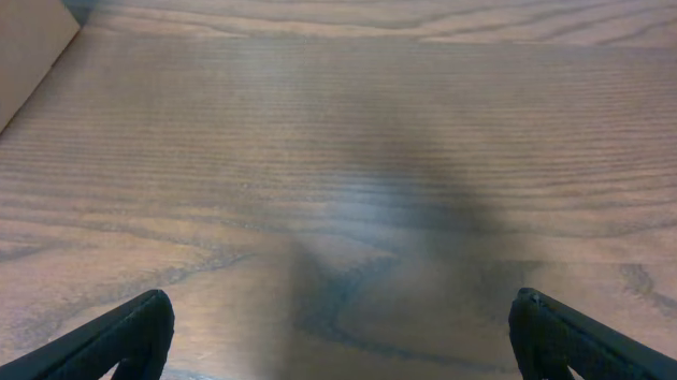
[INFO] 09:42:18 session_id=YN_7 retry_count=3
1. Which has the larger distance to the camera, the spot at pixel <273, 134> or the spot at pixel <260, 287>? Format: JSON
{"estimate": "spot at pixel <273, 134>"}
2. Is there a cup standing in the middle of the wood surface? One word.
No
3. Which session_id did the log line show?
The session_id in the log line is YN_7.
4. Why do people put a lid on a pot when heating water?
The lid keeps heat in, so the water boils faster.
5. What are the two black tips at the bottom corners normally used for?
gripping and picking things up
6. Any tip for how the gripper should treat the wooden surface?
don't scrape it with the fingertips
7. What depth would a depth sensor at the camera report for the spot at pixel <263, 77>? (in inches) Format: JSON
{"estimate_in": 10.1}
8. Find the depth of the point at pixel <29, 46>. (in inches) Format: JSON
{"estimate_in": 9.8}
